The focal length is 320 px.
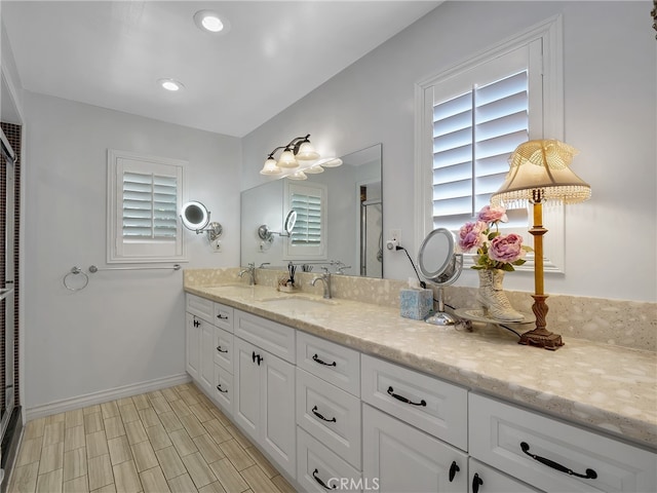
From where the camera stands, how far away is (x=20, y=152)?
7.22 feet

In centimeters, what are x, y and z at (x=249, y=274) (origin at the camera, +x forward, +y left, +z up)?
(305, 75, -27)

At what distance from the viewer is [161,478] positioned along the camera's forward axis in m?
1.70

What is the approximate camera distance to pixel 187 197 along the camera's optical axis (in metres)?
2.95

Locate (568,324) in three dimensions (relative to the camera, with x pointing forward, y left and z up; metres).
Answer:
(1.16, -0.87, -0.28)

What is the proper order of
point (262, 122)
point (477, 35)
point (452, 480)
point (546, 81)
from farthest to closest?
point (262, 122)
point (477, 35)
point (546, 81)
point (452, 480)

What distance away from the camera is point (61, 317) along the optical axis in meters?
2.41

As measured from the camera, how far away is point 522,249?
3.79ft

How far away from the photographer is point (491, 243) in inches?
45.6

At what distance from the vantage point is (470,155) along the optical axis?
1448 mm

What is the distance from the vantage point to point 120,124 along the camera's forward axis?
2654 millimetres

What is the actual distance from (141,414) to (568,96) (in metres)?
3.13

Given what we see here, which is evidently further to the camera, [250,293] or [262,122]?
[262,122]

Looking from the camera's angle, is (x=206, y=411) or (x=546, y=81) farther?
(x=206, y=411)

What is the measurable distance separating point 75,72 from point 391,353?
258 centimetres

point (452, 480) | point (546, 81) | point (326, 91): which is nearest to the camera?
point (452, 480)

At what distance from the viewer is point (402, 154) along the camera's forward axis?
5.73 ft

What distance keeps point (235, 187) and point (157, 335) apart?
155cm

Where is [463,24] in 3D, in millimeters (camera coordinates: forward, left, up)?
(1493, -628, 1034)

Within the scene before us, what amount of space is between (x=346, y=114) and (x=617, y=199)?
4.99 ft

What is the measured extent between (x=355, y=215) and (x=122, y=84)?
6.12 feet

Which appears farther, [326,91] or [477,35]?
[326,91]

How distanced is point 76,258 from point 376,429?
2552mm
